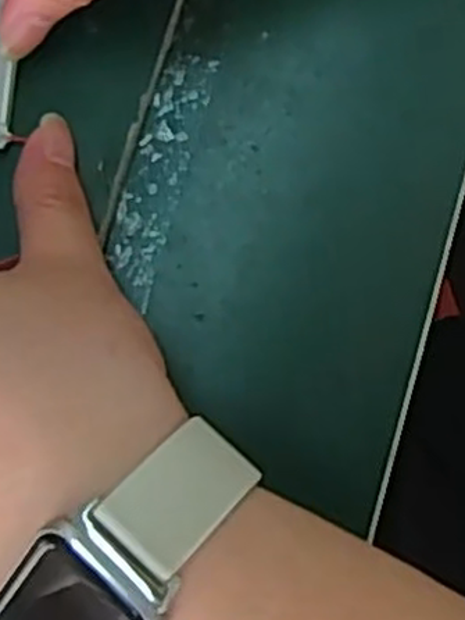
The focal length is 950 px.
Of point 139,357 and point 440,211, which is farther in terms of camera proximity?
point 440,211

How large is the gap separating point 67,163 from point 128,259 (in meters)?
0.033

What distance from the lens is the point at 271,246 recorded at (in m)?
0.284

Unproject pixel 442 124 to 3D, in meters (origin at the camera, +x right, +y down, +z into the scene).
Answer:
(0.065, -0.057, 0.289)

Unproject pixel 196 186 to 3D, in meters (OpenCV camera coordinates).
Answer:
(-0.011, -0.037, 0.284)

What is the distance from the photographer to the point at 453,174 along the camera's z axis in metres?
0.287

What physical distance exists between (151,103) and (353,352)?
3.78 inches

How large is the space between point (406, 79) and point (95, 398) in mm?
149

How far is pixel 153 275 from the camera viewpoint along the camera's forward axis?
0.916 ft

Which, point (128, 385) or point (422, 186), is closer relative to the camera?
point (128, 385)

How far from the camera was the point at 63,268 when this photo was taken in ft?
0.798

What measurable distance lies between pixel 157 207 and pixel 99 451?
0.101 m

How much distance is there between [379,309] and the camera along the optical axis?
28.2 cm

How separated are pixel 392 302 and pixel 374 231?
0.072ft

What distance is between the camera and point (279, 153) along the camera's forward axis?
0.288 metres

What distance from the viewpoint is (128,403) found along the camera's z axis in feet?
0.690

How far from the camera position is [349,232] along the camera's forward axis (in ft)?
0.934

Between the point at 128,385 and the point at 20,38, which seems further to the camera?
the point at 20,38

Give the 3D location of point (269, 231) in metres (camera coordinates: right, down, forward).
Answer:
(0.011, -0.024, 0.284)

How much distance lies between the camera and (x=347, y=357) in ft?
0.917
